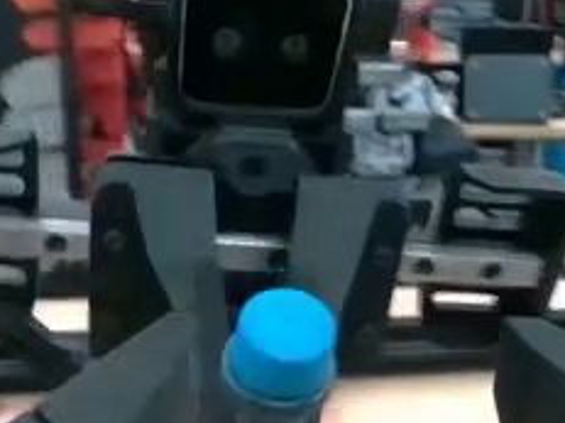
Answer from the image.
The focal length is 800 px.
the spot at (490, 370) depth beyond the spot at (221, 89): 17 inches
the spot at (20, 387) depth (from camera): 23 inches
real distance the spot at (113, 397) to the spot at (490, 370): 24 inches
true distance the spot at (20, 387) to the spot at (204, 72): 18 inches
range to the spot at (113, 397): 3 inches
